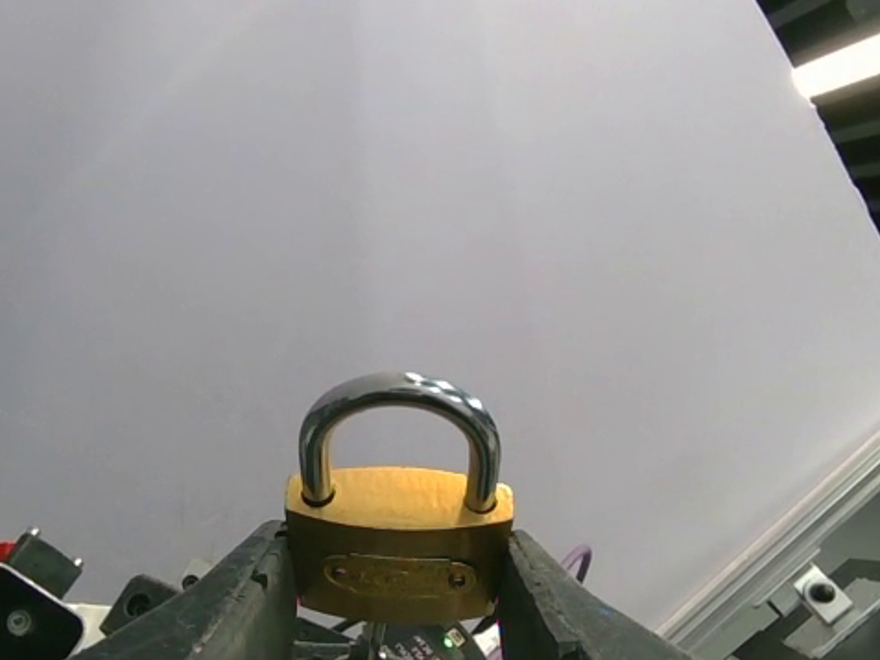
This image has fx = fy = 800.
Q: Can you estimate how wide the brass padlock actually is? Reply in plain English.
A: Somewhere near 38 mm.
Q: Let me know the depth of the brass padlock. Reply in plain English.
A: Depth: 128 mm.
